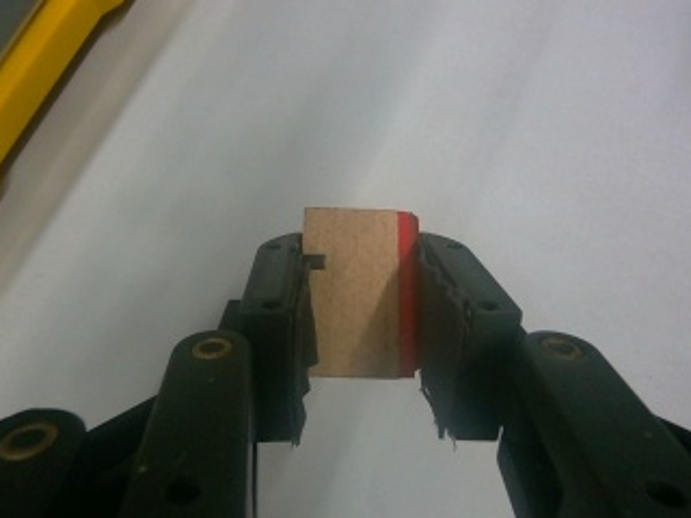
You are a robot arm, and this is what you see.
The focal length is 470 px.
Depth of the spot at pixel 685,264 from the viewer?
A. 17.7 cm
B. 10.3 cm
A. 17.7 cm

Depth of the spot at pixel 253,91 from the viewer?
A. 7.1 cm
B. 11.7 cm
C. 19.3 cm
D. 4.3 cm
C. 19.3 cm

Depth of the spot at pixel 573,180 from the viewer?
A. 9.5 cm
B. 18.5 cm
B. 18.5 cm

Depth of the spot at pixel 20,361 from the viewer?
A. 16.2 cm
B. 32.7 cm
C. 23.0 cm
A. 16.2 cm

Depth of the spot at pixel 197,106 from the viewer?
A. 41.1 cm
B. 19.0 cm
B. 19.0 cm

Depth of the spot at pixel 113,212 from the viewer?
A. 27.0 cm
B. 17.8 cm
B. 17.8 cm

